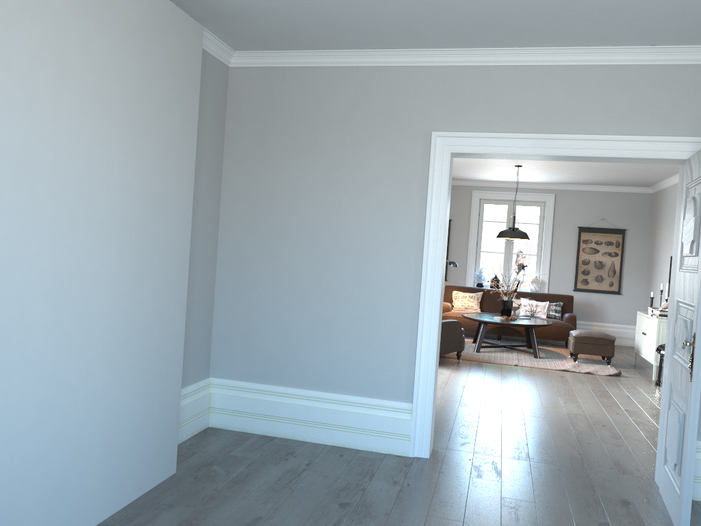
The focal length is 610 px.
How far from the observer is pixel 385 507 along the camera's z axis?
3280 mm

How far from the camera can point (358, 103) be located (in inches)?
167

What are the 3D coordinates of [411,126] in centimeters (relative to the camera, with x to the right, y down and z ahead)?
(42, -90, 414)

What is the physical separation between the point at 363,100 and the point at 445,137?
2.09 ft

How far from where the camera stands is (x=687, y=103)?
3729mm

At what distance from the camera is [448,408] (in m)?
5.46

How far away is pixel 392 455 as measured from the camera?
4125mm

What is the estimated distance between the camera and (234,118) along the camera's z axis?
14.6 ft

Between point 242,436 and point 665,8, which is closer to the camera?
point 665,8

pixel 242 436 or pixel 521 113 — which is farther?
pixel 242 436

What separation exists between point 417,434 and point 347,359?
2.28 ft

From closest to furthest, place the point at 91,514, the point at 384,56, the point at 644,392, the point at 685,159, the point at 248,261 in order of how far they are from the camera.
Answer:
the point at 91,514 → the point at 685,159 → the point at 384,56 → the point at 248,261 → the point at 644,392

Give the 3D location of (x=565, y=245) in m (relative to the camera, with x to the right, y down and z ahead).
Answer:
(3.80, -0.24, 10.74)

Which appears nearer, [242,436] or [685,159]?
[685,159]

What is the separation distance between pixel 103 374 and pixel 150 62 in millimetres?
1542

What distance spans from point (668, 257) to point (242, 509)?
8148 millimetres

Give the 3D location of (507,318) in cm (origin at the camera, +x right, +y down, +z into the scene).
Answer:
(230, 86, 887)

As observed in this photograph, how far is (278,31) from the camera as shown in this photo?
12.8 feet

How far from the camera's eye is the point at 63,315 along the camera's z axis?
8.36 feet

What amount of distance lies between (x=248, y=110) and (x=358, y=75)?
0.84 meters

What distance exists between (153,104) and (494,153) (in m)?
2.16

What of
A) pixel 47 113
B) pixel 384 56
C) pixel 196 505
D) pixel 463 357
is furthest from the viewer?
pixel 463 357

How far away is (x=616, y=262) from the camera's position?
34.4 feet
